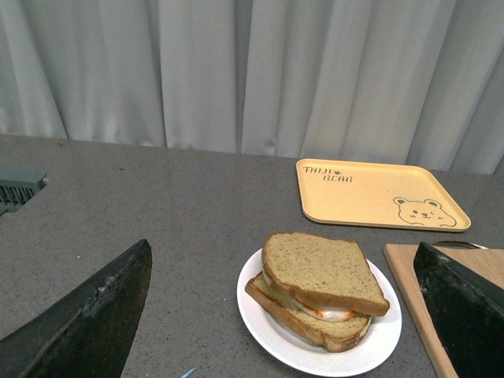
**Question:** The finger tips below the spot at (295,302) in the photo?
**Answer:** no

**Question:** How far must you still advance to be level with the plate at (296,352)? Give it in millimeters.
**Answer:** around 122 millimeters

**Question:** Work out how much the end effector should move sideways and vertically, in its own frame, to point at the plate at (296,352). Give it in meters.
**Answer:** right by 0.037 meters, then down by 0.241 meters

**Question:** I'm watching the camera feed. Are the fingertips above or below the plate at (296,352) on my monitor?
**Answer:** above

